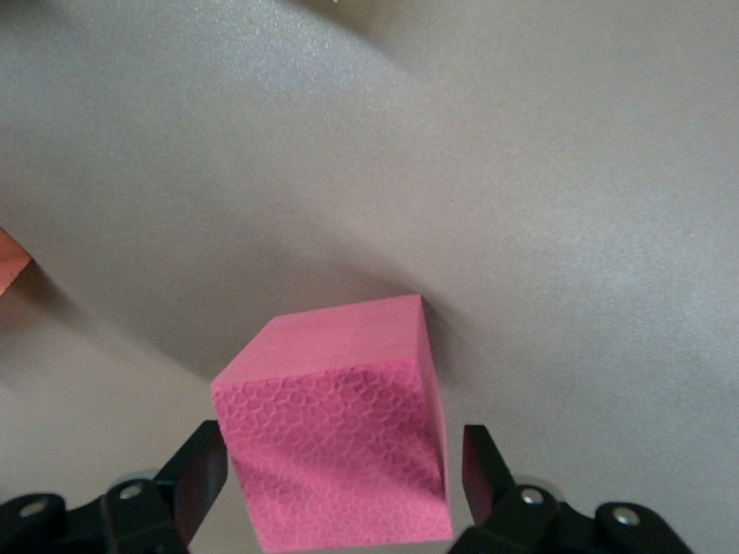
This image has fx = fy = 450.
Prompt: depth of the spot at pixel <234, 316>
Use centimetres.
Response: Its depth is about 18.5 cm.

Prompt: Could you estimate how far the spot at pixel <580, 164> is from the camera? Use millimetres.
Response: Close to 155 mm.

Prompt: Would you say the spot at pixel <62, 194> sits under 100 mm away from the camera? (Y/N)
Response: N

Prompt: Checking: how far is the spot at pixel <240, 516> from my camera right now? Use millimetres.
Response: Somewhere near 211 mm.

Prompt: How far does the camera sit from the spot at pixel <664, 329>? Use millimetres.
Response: 166 mm or so.

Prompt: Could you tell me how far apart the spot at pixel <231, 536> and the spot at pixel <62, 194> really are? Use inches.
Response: Just about 6.8 in.

